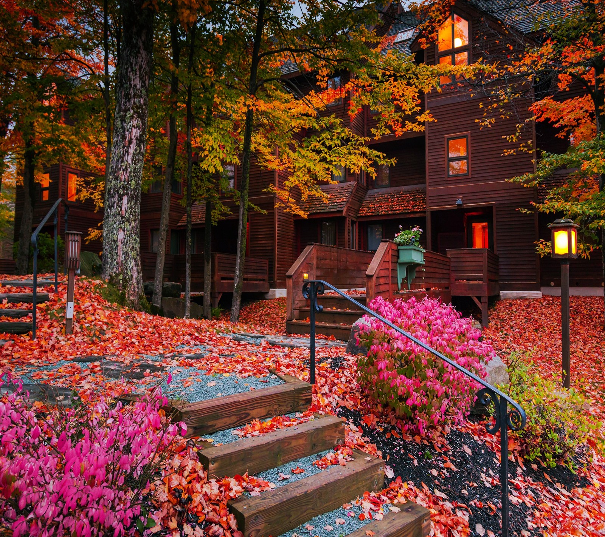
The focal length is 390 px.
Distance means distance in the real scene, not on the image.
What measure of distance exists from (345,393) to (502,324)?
10755mm

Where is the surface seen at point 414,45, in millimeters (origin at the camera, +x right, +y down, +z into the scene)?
(5206, -10369, 17938)

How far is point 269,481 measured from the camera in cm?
274

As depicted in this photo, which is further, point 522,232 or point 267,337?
point 522,232

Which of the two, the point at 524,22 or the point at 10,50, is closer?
the point at 10,50

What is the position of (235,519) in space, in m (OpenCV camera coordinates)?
(-0.40, 1.51, 2.32)

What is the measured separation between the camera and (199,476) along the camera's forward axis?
99.6 inches

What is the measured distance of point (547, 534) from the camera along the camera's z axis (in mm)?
3396

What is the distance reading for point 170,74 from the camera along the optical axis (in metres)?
11.4

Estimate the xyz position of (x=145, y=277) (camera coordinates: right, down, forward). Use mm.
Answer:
(-7513, 444, 18516)

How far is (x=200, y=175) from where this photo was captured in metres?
14.1

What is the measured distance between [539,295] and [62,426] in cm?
1652

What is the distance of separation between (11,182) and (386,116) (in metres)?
27.2

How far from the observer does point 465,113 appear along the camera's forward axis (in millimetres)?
16453

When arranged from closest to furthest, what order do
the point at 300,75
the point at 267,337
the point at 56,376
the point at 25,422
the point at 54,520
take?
the point at 54,520 < the point at 25,422 < the point at 56,376 < the point at 267,337 < the point at 300,75

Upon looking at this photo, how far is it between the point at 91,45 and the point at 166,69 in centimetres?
337

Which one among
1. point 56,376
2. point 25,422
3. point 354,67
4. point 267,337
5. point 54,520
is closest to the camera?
point 54,520

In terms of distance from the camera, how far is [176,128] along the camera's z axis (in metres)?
11.2

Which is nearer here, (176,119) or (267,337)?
(267,337)

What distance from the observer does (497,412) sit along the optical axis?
9.56 feet

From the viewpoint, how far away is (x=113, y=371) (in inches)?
168

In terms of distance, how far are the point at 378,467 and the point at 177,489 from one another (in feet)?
5.30

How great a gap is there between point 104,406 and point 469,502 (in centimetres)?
323
